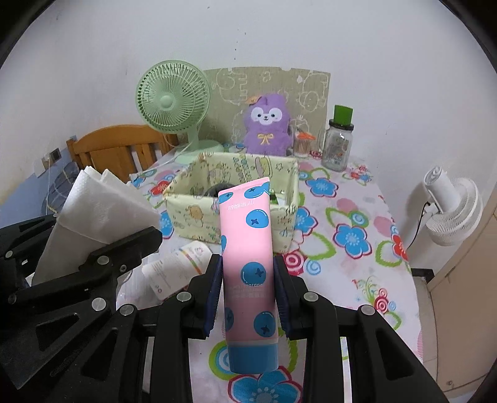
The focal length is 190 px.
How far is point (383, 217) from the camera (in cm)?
35.6
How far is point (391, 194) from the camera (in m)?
0.627
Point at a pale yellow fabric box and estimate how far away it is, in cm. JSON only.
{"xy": [194, 214], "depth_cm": 26.8}
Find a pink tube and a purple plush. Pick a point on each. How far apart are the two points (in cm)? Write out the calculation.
Pink tube: pixel (251, 319), depth ≈ 8.9 cm
Purple plush: pixel (266, 119), depth ≈ 50.5 cm
Gap in the image plane ≈ 32.9 cm
Depth gap = 50.5 - 8.9 = 41.6 cm
Straight-line distance = √(gap in the image plane² + depth gap²) = √(32.9² + 41.6²) = 53.0 cm
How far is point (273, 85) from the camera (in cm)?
51.3
